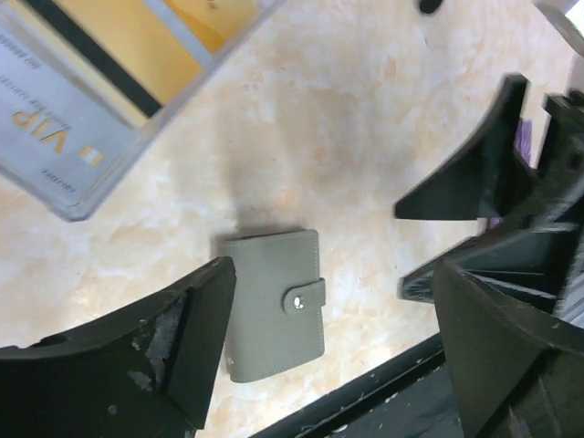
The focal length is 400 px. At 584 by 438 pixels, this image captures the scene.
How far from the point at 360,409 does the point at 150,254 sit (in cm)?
24.8

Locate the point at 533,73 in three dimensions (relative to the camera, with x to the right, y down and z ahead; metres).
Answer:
(0.309, -0.187, 0.475)

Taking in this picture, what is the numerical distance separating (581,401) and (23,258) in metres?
0.261

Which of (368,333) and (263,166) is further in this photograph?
(368,333)

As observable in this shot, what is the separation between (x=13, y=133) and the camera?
0.739ft

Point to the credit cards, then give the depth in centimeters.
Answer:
(119, 46), 23.9 centimeters

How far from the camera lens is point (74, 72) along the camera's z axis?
23.6 cm

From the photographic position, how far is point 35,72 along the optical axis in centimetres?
22.7

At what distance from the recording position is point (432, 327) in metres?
0.413

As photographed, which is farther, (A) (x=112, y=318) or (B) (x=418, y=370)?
(B) (x=418, y=370)

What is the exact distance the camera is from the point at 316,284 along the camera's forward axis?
31.0cm

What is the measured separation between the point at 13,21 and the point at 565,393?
283 mm

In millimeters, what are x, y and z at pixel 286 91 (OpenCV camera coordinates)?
(-4, -97, 303)

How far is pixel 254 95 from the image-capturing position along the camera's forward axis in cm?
29.1

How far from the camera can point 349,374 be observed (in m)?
0.360

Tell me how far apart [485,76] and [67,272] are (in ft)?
1.443

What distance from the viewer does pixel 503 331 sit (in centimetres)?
8.1

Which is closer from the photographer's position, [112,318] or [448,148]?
[112,318]
